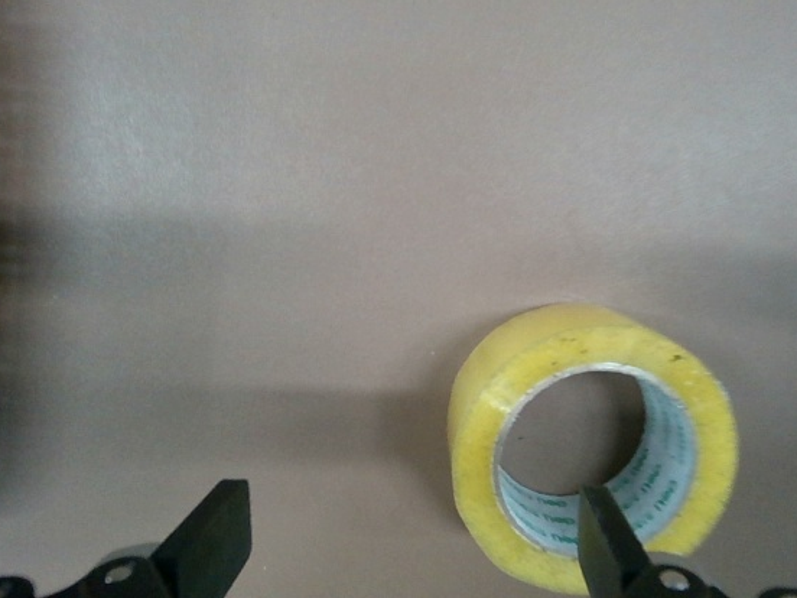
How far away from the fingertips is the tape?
About 122 millimeters from the tape.
